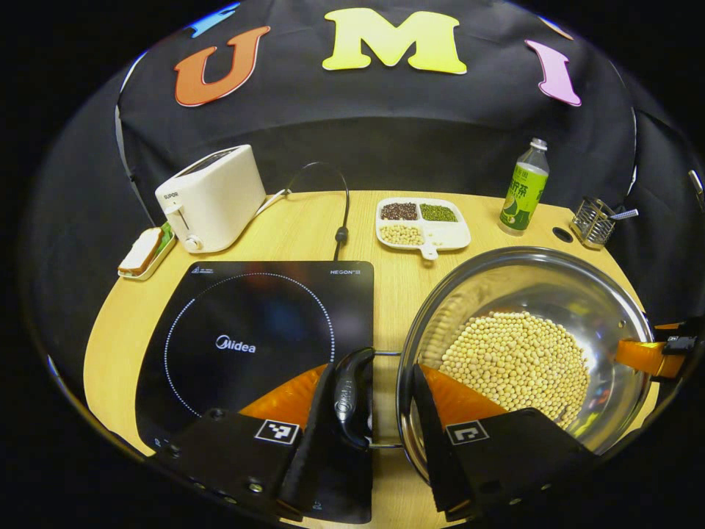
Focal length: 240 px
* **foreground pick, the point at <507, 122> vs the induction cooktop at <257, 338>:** The induction cooktop at <257, 338>.
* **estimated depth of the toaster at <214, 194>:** 31.3 cm.
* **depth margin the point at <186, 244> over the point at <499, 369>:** 19.3 cm.
